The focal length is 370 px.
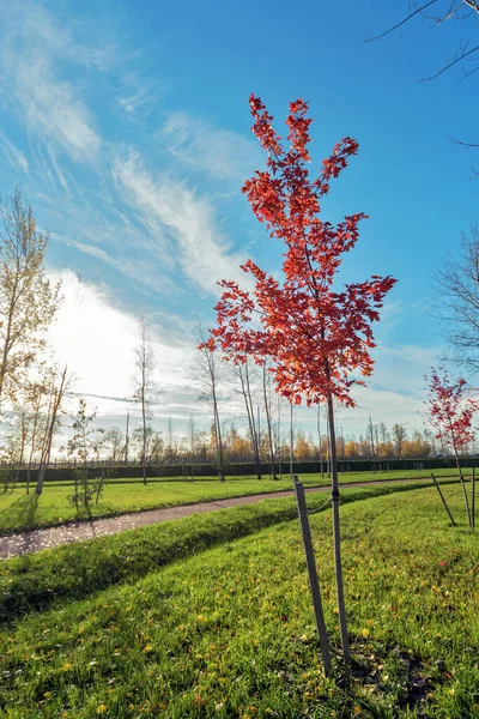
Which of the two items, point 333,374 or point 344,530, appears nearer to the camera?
point 333,374

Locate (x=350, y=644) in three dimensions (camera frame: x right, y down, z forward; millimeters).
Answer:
(1244, 3194, 4141)

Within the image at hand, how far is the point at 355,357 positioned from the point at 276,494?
18936mm

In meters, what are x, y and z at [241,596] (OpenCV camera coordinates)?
(0.03, 3.62, 5.64)

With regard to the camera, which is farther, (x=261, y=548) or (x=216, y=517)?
(x=216, y=517)

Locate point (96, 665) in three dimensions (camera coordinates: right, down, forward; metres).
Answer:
(-1.58, 3.39, 4.08)

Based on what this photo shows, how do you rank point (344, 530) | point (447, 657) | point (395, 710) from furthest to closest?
point (344, 530) → point (447, 657) → point (395, 710)

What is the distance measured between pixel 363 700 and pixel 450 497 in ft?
55.4

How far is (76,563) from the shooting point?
769cm

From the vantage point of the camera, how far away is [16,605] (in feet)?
19.9

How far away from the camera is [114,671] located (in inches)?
156

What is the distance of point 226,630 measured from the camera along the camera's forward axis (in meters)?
4.59

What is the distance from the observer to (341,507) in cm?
1538

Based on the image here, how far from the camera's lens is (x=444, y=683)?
333 centimetres

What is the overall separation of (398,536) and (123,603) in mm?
6785

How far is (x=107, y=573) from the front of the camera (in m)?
7.50

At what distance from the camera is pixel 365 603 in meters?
5.11

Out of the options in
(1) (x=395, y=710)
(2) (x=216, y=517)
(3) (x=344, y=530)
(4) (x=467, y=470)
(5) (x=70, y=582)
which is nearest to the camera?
(1) (x=395, y=710)

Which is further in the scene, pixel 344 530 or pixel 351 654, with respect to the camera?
pixel 344 530

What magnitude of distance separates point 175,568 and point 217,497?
39.6 feet

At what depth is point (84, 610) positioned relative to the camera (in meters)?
5.69

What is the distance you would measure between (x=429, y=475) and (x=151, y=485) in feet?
82.1

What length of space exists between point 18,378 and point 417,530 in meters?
16.4
